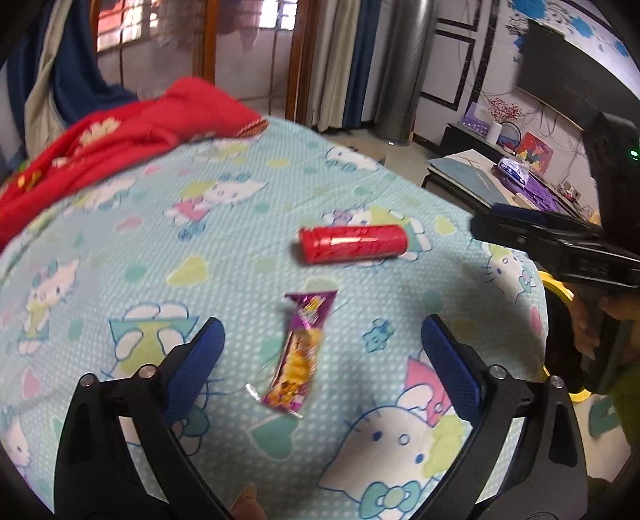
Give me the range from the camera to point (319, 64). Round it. Depth: 152 cm.
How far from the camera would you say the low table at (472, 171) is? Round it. Roughly 85 cm from the viewpoint.
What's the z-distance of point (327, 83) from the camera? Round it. Approximately 162 cm.
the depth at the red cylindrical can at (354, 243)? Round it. I'd say 20 cm.
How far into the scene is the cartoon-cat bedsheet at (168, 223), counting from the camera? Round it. Approximately 22 cm.
